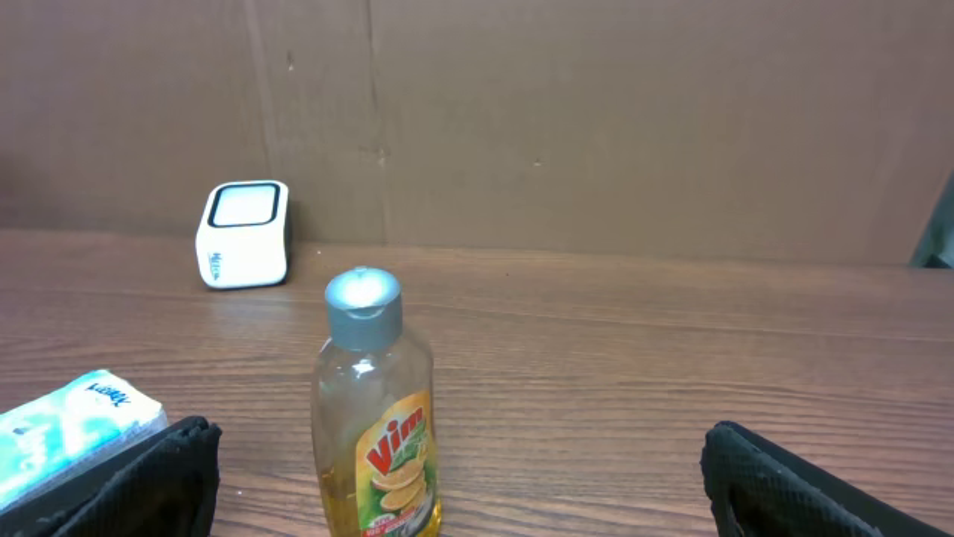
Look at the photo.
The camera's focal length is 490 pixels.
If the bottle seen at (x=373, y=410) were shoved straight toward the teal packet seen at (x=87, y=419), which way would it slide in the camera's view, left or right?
Left.

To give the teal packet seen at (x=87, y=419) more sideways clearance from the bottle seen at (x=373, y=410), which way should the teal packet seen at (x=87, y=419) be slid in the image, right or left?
Left.

